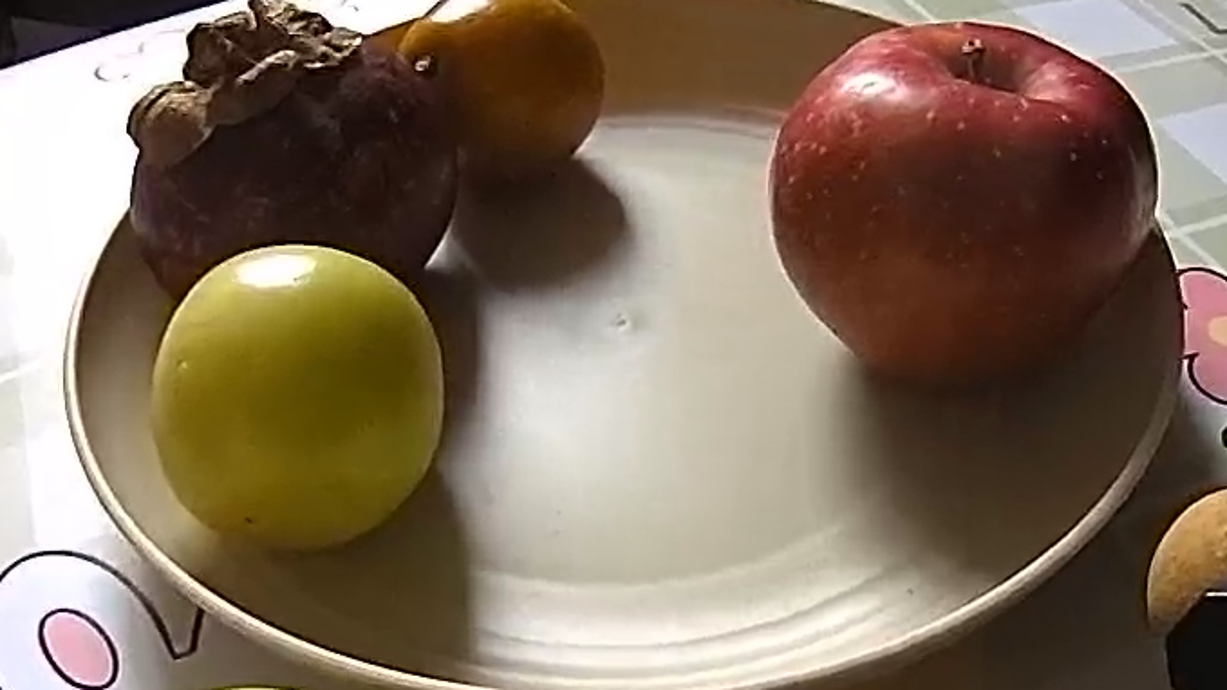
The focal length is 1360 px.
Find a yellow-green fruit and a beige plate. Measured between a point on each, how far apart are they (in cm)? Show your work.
Yellow-green fruit: pixel (299, 396), depth ~ 19.0 cm
Beige plate: pixel (680, 627), depth ~ 20.6 cm
Difference in the image plane ~ 6.5 cm
Depth difference = 20.6 - 19.0 = 1.6 cm
Total distance = sqrt(difference in the image plane**2 + depth difference**2) = sqrt(6.5**2 + 1.6**2) = 6.7 cm
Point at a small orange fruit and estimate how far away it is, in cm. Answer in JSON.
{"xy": [508, 73], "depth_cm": 25.5}
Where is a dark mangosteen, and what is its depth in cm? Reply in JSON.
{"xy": [293, 172], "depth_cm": 21.4}
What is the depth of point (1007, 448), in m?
0.221
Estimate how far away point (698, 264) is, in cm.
26.0
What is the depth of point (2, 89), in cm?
34.0
